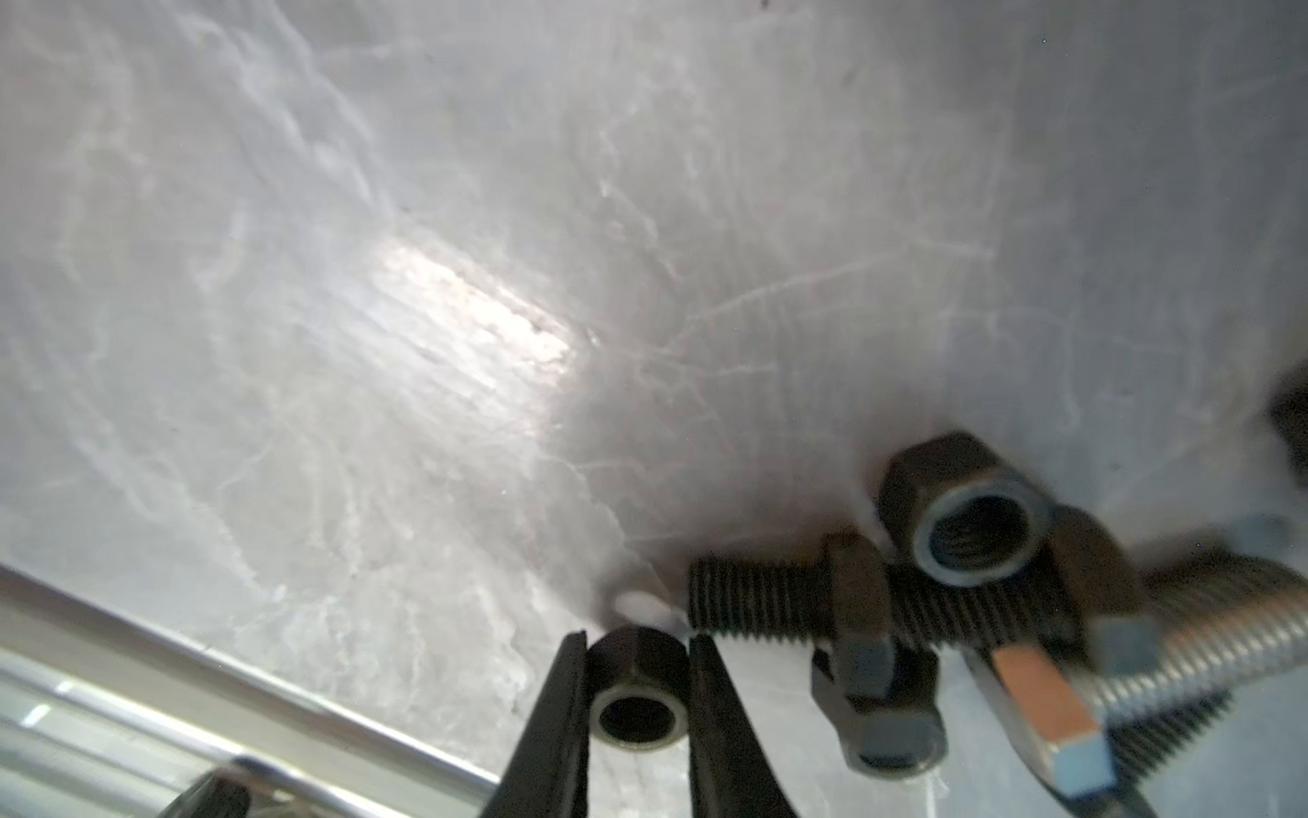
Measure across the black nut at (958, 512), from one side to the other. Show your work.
Actual size: about 2.0 cm
Opposite edges: (917, 564), (1001, 459)
Size in the image = sqrt((1001 - 917)^2 + (564 - 459)^2) = 134 px
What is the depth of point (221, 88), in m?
0.068
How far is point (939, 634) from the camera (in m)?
0.079
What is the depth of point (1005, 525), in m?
0.074
